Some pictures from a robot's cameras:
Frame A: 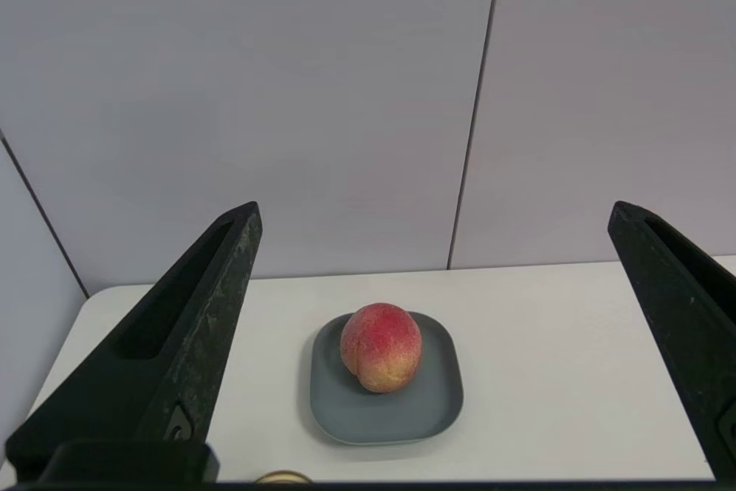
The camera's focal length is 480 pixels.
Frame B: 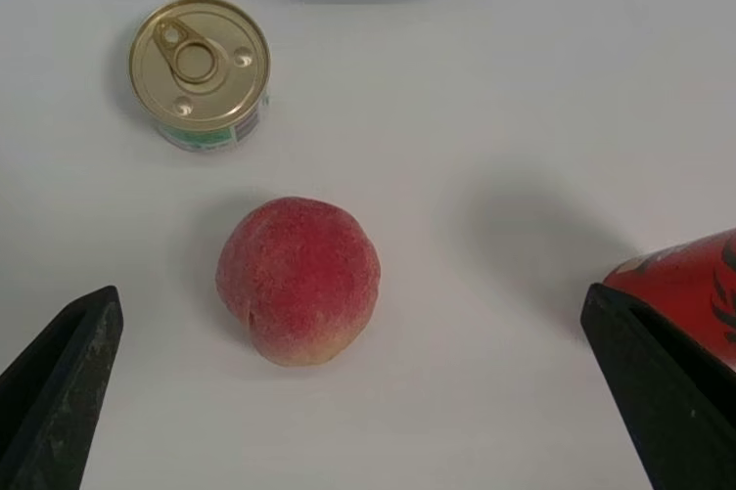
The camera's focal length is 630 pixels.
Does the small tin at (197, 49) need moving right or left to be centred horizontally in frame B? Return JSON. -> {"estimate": "right"}
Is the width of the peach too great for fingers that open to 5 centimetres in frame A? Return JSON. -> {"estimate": true}
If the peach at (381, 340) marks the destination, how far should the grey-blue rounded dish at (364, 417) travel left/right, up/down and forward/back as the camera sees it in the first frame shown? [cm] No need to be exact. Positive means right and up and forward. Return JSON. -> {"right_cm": 1, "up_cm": 7, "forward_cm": -1}
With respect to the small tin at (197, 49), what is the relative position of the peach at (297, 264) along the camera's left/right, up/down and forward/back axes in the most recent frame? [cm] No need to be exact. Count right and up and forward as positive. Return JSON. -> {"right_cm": 5, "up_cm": -11, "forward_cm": -5}
